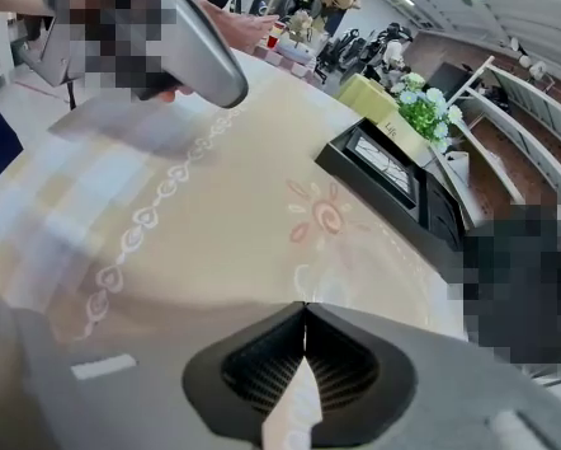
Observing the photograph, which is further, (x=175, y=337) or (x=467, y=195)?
(x=467, y=195)

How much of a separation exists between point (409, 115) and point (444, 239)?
11.04 inches

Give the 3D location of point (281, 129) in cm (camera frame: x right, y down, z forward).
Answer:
(-0.2, -13.9, 25.9)

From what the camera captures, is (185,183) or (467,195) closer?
(185,183)

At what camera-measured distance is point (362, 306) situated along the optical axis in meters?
0.166

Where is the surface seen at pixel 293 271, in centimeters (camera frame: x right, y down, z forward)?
(1.1, 4.0, 16.2)

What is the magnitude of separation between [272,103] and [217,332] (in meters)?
0.325

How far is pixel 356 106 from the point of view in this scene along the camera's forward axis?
1.394 m

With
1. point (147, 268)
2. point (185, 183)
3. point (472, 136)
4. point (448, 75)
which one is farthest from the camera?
point (448, 75)

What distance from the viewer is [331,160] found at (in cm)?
23.2

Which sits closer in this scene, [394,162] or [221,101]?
[221,101]

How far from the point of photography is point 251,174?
196 mm

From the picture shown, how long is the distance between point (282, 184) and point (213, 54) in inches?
5.45

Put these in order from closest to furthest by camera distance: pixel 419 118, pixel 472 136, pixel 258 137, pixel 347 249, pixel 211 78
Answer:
pixel 211 78 < pixel 347 249 < pixel 258 137 < pixel 419 118 < pixel 472 136

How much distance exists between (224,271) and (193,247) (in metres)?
0.029

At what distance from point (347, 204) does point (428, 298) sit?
0.170 meters

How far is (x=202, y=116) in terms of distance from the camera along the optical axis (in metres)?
0.212

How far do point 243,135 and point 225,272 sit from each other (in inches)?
6.51

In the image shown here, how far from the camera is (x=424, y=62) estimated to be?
269.9cm

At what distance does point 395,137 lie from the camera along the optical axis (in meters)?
0.367

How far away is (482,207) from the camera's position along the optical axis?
1463 millimetres

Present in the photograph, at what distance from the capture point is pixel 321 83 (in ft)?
9.858

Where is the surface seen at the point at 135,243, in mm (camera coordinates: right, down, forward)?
(-106, 15, 126)
